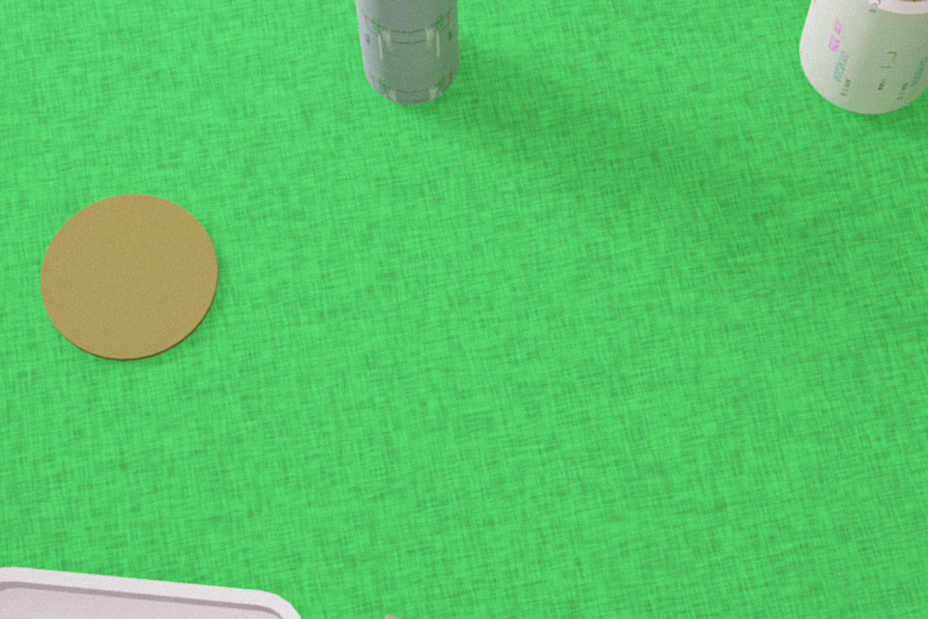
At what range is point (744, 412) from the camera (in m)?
1.08

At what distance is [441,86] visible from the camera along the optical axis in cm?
113.1

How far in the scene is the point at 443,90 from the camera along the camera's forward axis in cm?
113.7

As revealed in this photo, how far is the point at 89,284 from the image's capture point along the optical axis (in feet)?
3.62

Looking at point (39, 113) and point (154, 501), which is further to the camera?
point (39, 113)

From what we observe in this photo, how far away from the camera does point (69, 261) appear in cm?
110.8

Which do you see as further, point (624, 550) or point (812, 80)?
point (812, 80)

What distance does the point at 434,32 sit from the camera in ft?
3.51

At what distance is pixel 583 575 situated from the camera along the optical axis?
104.9cm

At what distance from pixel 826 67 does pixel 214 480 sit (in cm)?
39.1

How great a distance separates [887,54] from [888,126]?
76mm

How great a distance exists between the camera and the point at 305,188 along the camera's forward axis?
112.6 centimetres

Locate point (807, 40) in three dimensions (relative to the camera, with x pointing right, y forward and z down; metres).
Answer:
(0.186, 1.120, -0.145)

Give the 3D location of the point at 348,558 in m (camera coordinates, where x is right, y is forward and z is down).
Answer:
(-0.059, 1.053, 0.126)

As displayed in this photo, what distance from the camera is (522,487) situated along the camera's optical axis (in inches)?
41.95

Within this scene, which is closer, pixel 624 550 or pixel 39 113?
pixel 624 550

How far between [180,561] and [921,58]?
1.517 ft

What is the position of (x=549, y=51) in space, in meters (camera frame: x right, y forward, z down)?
(0.048, 1.154, -0.143)

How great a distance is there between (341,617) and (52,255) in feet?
0.83

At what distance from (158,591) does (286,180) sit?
0.24 m

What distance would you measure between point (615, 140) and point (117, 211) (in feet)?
0.90
